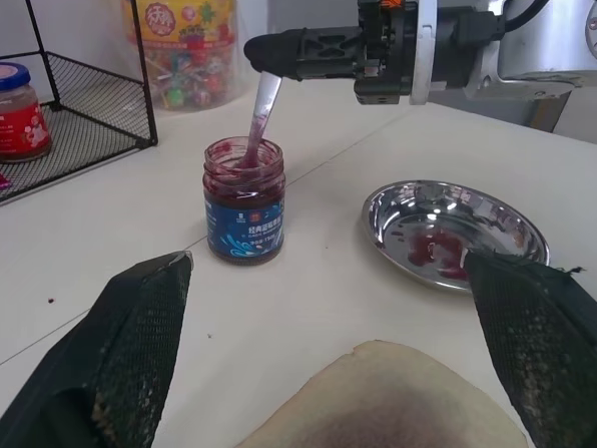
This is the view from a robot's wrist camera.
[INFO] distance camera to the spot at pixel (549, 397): 7cm
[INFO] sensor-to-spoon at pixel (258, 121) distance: 26cm
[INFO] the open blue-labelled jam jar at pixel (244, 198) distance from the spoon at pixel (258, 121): 5cm
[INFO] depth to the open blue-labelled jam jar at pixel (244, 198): 26cm
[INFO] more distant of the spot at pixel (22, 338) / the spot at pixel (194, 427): the spot at pixel (22, 338)
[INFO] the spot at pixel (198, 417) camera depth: 20cm
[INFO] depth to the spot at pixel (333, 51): 24cm
